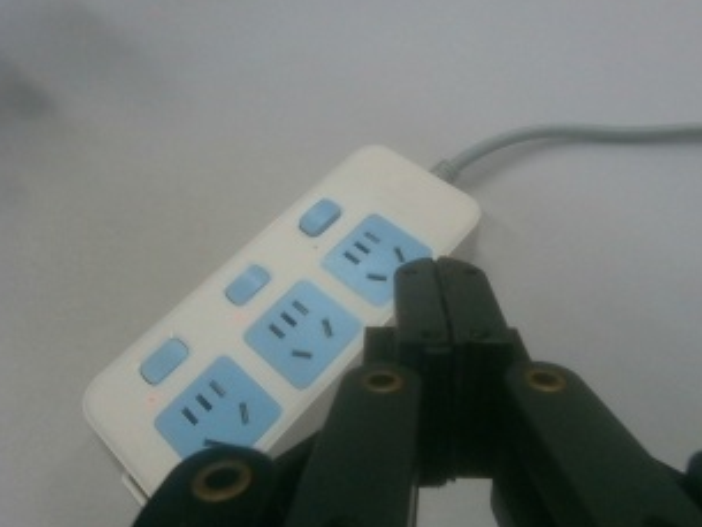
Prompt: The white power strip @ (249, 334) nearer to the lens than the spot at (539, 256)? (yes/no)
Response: yes

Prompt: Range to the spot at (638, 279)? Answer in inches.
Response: roughly 9 inches

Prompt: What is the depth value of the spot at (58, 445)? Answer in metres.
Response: roughly 0.21 metres

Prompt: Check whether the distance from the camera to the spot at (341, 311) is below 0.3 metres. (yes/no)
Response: yes

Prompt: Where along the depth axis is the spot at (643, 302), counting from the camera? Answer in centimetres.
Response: roughly 21 centimetres

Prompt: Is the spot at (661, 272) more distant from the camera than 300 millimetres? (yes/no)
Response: no

